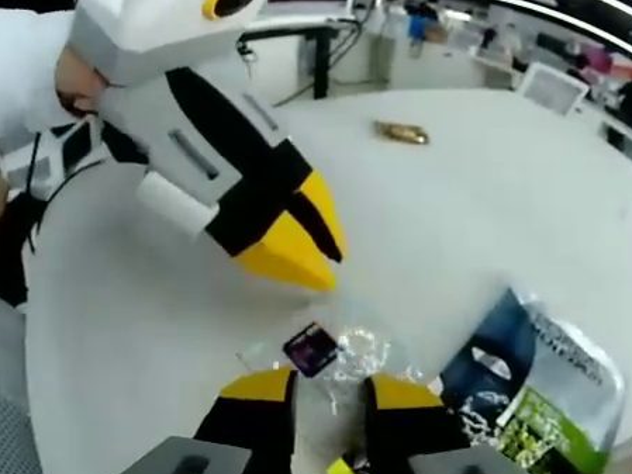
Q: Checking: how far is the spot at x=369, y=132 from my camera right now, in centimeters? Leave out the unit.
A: 32.5
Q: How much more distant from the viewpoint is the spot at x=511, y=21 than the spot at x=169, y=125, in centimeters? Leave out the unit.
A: 215.9
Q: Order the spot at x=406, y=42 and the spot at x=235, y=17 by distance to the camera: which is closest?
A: spot at x=235, y=17
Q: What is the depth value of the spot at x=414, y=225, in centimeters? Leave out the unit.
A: 20.1
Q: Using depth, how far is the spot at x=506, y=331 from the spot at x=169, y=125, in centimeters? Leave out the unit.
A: 18.7
